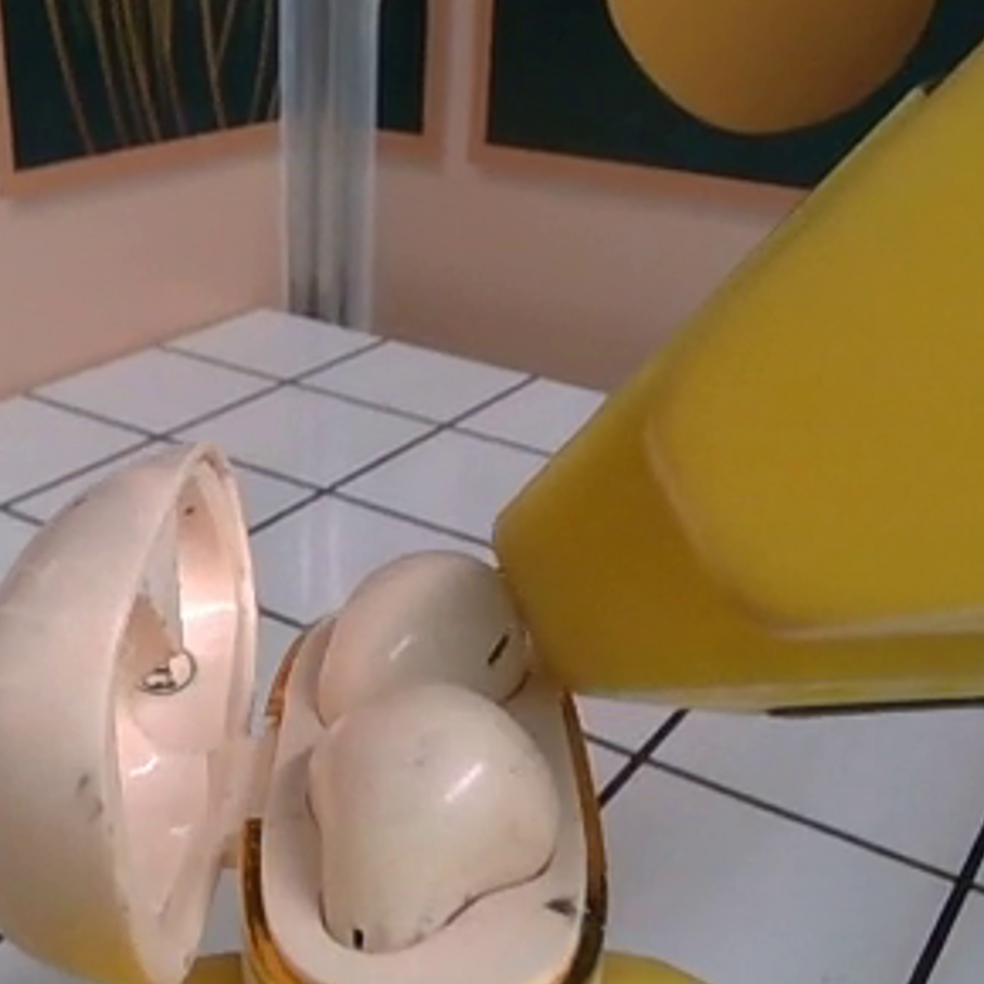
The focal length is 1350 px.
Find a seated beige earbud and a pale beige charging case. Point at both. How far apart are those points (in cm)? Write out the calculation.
Seated beige earbud: at (436, 802), depth ≈ 7.6 cm
Pale beige charging case: at (103, 768), depth ≈ 7.0 cm
Difference in the image plane ≈ 1.8 cm
Depth difference = 7.6 - 7.0 = 0.6 cm
Distance = sqrt(difference in the image plane^2 + depth difference^2) = sqrt(1.8^2 + 0.6^2) = 1.9 cm
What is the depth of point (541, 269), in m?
0.791
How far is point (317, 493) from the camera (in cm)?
60.0
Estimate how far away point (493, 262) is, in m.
0.809
